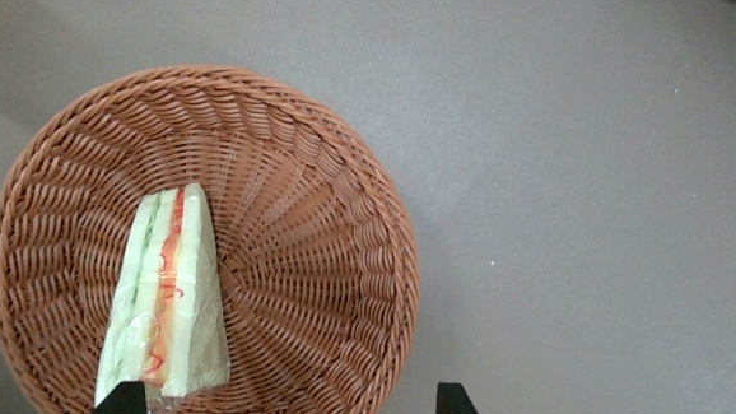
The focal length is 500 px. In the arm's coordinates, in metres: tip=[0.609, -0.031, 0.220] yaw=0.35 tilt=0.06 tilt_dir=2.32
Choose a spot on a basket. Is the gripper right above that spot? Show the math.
Basket: at (341, 301)
Going straight down, the gripper lands at: (320, 272)
Offset right in the picture ≈ 0.016 m
Offset up in the picture ≈ -0.023 m
Picture right, in the arm's axes = (cos(yaw), sin(yaw)) = (cos(0.35), sin(0.35)) = (0.939, 0.343)
Picture up, in the arm's axes = (-sin(yaw), cos(yaw)) = (-0.343, 0.939)
Move = offset right * picture right + offset up * picture up = 0.016 * (0.939, 0.343) + (-0.023) * (-0.343, 0.939) = (0.023, -0.016) m
Goal = tip + move = (0.609, -0.031) + (0.023, -0.016) = (0.632, -0.047) m
Length of the move = sqrt(0.023^2 + (-0.016)^2) = 0.028 m
Lined up (within 0.02 m)? 0.028 >= 0.02, so no
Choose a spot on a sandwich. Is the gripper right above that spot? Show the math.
Sandwich: at (164, 301)
Going straight down, the gripper lands at: (320, 272)
Offset right in the picture ≈ -0.088 m
Offset up in the picture ≈ -0.001 m
Picture right, in the arm's axes = (cos(yaw), sin(yaw)) = (cos(0.35), sin(0.35)) = (0.939, 0.343)
Picture up, in the arm's axes = (-sin(yaw), cos(yaw)) = (-0.343, 0.939)
Move = offset right * picture right + offset up * picture up = -0.088 * (0.939, 0.343) + (-0.001) * (-0.343, 0.939) = (-0.082, -0.031) m
Goal = tip + move = (0.609, -0.031) + (-0.082, -0.031) = (0.527, -0.062) m
Length of the move = sqrt((-0.082)^2 + (-0.031)^2) = 0.088 m
Lined up (within 0.02 m)? 0.088 >= 0.02, so no
